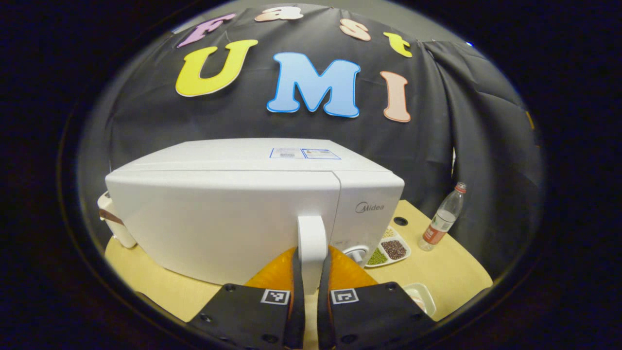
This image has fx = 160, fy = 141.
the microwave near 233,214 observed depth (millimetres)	122
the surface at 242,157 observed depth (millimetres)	174
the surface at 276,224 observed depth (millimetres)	134
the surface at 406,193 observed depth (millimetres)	688
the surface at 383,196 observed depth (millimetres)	143
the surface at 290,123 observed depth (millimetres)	504
